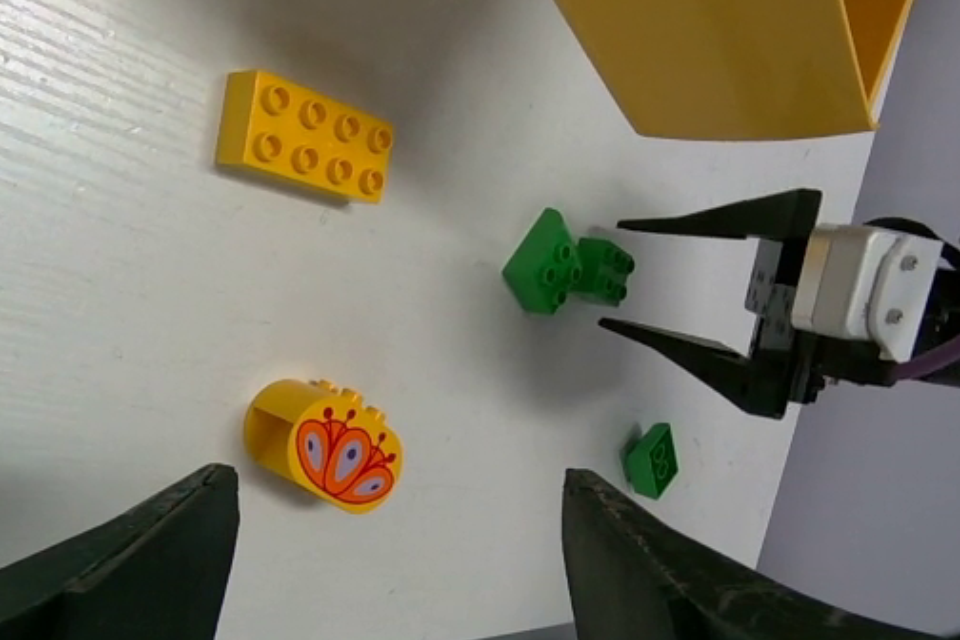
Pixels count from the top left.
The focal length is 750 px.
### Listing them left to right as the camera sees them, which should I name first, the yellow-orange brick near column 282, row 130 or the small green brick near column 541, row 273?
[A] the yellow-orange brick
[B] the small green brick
A

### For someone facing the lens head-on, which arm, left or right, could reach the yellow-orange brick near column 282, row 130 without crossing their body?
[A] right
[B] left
A

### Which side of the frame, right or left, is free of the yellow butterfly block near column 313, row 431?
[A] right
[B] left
A

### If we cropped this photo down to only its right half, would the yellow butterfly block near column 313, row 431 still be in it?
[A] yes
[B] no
B

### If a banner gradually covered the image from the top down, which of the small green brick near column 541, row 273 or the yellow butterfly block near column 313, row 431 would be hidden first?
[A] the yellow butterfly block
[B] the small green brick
B

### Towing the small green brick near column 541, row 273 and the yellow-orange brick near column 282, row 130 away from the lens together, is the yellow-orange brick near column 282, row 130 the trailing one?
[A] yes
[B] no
A

